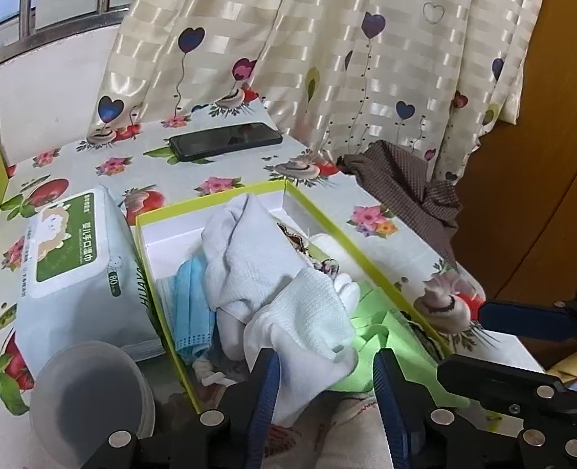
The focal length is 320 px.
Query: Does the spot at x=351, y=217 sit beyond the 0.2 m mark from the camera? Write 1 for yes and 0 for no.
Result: 1
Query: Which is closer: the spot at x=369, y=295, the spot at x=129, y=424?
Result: The spot at x=129, y=424
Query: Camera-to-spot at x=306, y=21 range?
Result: About 0.502 m
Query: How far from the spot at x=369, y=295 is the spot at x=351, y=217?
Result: About 0.163 m
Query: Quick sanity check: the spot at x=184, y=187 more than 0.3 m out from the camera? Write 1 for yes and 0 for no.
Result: 1
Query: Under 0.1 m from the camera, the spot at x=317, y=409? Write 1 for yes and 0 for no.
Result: 0
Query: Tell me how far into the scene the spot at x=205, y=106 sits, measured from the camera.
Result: About 0.542 m
